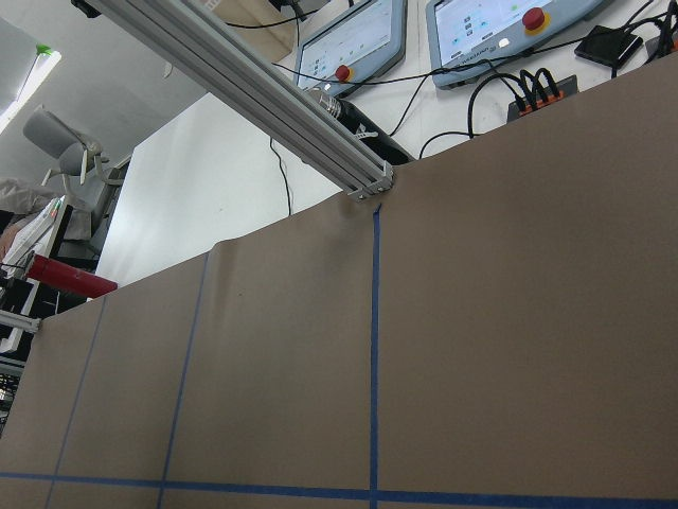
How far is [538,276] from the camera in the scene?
18.92 inches

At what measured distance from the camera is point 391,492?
0.495m

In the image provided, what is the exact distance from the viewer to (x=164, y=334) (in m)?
0.914

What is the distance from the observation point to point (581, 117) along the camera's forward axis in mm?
515

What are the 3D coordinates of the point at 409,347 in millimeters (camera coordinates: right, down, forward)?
(77, 106, 548)

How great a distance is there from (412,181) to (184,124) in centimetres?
110.8

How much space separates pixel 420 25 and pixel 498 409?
2.451ft

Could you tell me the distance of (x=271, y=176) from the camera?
1.078 meters

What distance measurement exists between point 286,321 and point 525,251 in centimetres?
34.9

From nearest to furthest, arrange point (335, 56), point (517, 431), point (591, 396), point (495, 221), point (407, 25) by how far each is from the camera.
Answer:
point (591, 396) → point (517, 431) → point (495, 221) → point (407, 25) → point (335, 56)

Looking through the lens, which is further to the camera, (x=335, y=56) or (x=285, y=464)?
(x=335, y=56)

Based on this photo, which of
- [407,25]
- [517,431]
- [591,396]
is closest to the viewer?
[591,396]

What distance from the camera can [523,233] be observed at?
50.8 cm

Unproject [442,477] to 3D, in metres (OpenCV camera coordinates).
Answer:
(0.097, 0.214, 0.467)

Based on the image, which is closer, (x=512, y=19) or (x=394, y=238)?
(x=394, y=238)

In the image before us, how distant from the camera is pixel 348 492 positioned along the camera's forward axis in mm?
528

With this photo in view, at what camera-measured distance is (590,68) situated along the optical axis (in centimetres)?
64.9

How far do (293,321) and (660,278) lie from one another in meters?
0.443

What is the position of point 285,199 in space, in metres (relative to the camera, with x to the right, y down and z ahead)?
(-0.113, -0.109, 1.009)

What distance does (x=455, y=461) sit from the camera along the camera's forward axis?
46.5cm

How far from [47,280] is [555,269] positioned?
4.126 feet

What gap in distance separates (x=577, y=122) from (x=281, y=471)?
1.722 feet

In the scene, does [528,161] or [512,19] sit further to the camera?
[512,19]
